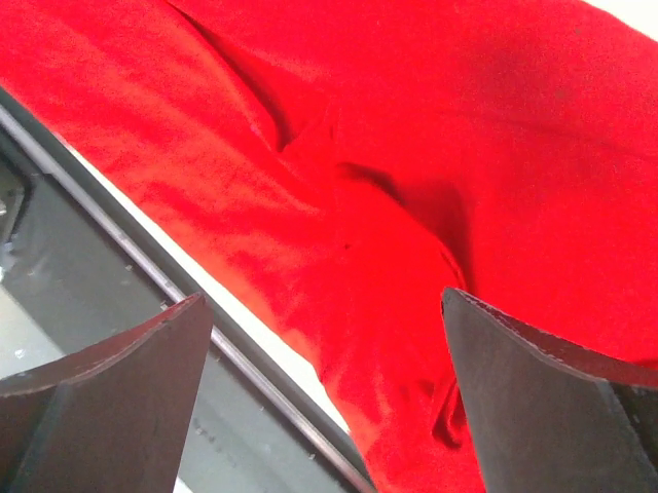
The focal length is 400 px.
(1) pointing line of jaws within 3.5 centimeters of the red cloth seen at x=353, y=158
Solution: Yes
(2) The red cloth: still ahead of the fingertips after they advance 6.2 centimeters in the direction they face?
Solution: Yes
